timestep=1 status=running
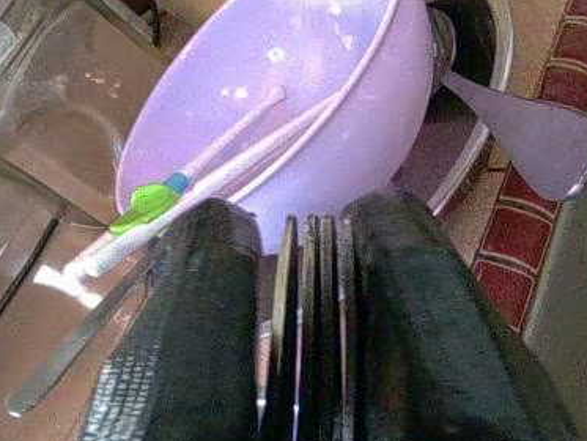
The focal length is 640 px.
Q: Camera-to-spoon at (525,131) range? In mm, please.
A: Estimated at 154 mm.
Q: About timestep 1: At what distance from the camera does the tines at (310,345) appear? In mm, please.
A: It's 76 mm away.
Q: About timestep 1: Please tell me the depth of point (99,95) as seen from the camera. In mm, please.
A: Somewhere near 334 mm.
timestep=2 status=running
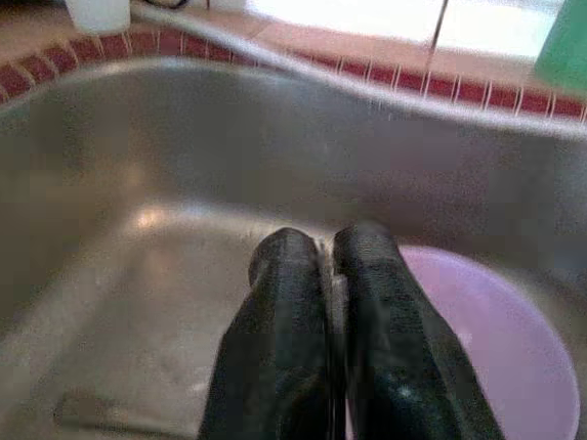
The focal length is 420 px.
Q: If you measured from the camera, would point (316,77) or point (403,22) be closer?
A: Point (316,77), by the look of it.
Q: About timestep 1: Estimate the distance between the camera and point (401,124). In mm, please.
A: 180 mm.
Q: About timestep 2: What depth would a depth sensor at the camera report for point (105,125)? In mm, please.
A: Looks like 257 mm.
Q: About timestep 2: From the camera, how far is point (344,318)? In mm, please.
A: Point (344,318) sits about 70 mm away.
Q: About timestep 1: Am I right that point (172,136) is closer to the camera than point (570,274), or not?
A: no
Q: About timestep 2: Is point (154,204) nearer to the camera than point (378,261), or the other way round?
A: Point (378,261), I think.
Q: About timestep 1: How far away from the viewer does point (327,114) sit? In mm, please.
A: It's 166 mm away.
